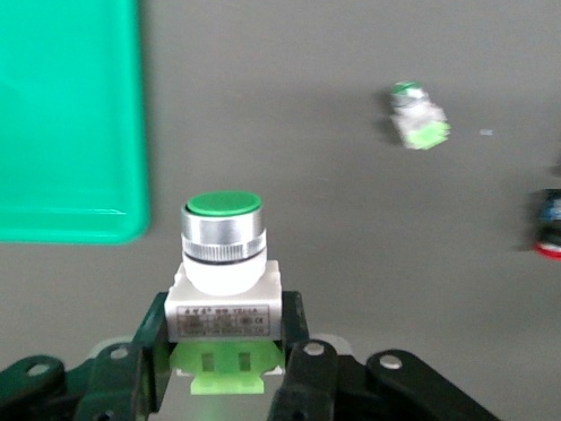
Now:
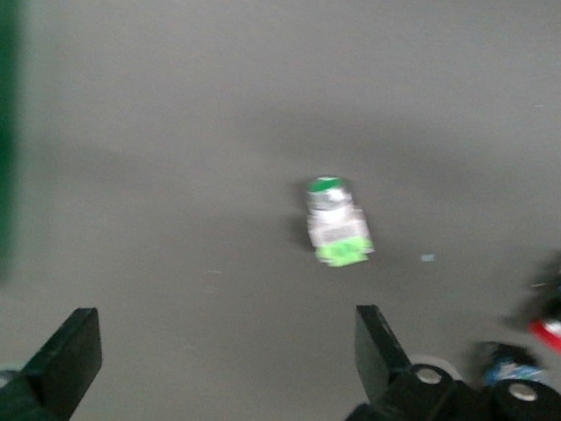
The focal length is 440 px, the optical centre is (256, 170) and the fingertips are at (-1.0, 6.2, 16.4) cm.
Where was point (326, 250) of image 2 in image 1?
[413, 137]
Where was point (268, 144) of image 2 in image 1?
[354, 66]
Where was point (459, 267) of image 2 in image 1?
[513, 134]
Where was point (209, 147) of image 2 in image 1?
[308, 78]
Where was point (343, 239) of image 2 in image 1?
[426, 126]
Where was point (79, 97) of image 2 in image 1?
[201, 59]
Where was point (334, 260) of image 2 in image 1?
[420, 144]
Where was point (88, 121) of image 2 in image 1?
[210, 76]
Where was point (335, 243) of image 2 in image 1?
[419, 130]
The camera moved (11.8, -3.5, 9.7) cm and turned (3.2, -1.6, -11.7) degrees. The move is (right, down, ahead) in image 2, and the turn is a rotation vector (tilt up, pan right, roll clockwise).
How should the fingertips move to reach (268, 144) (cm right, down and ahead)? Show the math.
In image 1: (354, 66)
Lens distortion: small
Without the rotation = (354, 66) rotated by (-3.2, 1.6, 11.7) degrees = (382, 114)
Shift in x = 382 - 268 = 114 px
Pixels from centre = 382 - 256 = 126 px
Depth = (focal length * move right - pixels from centre * move ahead) / shift = (440 * 11.8 - 126 * 9.7) / 114 = (5192 - 1222.2) / 114 = 3969.8 / 114 = 34.8 cm
Right of the camera = (x - centre x) * depth / focal length = (268 - 256) * 34.8 / 440 = 0.9 cm
Down from the camera = (y - centre y) * depth / focal length = (144 - 170) * 34.8 / 440 = -2.1 cm
Offset = (right, down, depth) - fingertips = (0.9, -2.1, 34.8) - (-1.0, 6.2, 16.4) = (1.9, -8.3, 18.4) cm
Between the fingers? no
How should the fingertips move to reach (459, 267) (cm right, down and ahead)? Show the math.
In image 1: (513, 134)
Lens distortion: small
Without the rotation = (513, 134) rotated by (-3.2, 1.6, 11.7) degrees = (529, 213)
Shift in x = 529 - 459 = 70 px
Pixels from centre = 529 - 256 = 273 px
Depth = (focal length * move right - pixels from centre * move ahead) / shift = (440 * 11.8 - 273 * 9.7) / 70 = (5192 - 2648.1) / 70 = 2543.9 / 70 = 36.3 cm
Right of the camera: about 16.9 cm
Down from the camera: about 8.1 cm
Offset = (right, down, depth) - fingertips = (16.9, 8.1, 36.3) - (-1.0, 6.2, 16.4) = (17.9, 1.9, 19.9) cm
Between the fingers? no
